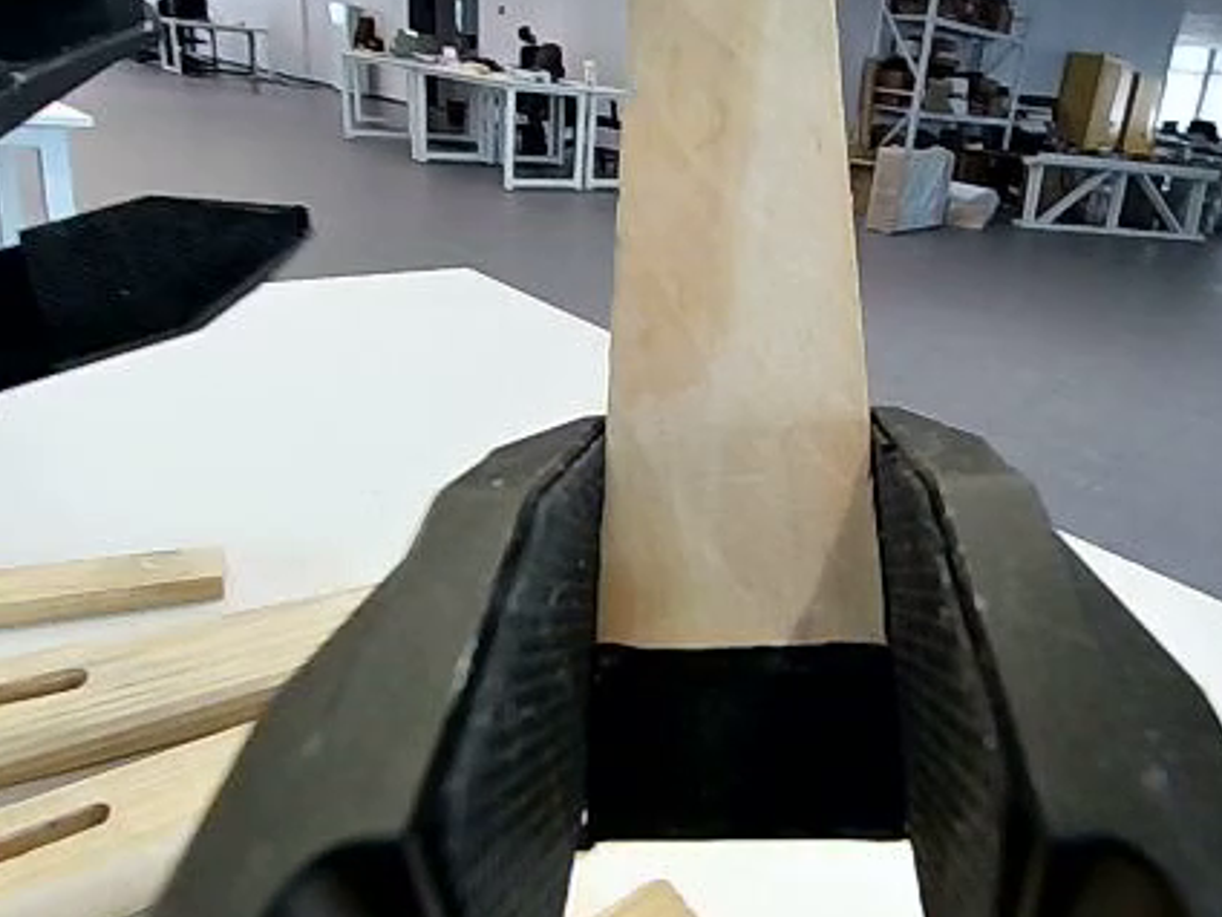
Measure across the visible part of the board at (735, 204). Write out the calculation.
Actual size ≈ 2.7 cm
Edge pixels: (621, 204), (848, 204)
Apparent size = 848 − 621 = 227 px
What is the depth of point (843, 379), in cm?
9.6
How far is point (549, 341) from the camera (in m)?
0.694
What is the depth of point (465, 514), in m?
0.074
